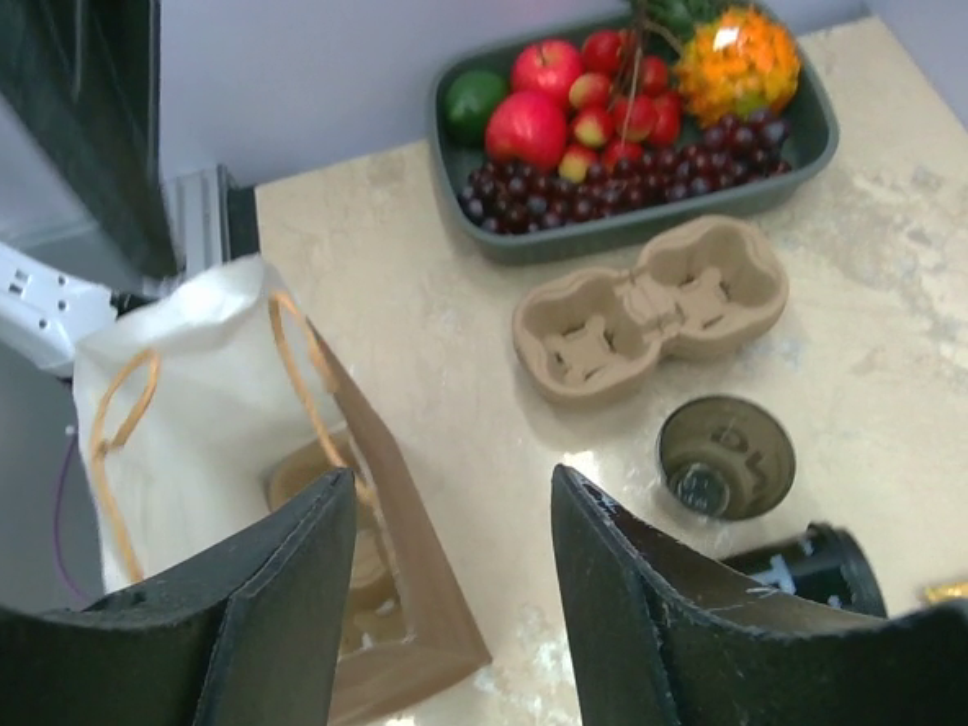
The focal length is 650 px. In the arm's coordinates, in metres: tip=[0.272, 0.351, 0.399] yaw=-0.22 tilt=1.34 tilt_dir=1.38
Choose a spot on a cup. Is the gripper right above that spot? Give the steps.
Cup: pixel (726, 453)
Going straight down, the gripper lands at: (526, 647)
Error right in the image ~ 0.163 m
Error up in the image ~ 0.136 m
Image right, in the arm's axes = (cos(yaw), sin(yaw)) = (cos(-0.22), sin(-0.22)) = (0.976, -0.218)
Image up, in the arm's axes = (-sin(yaw), cos(yaw)) = (0.218, 0.976)
Move = error right * image right + error up * image up = 0.163 * (0.976, -0.218) + 0.136 * (0.218, 0.976) = (0.189, 0.097) m
New position = tip + move = (0.272, 0.351) + (0.189, 0.097) = (0.461, 0.448) m
Length of the move = sqrt(0.189**2 + 0.097**2) = 0.212 m
Lined up (within 0.02 m)? 0.212 >= 0.02, so no
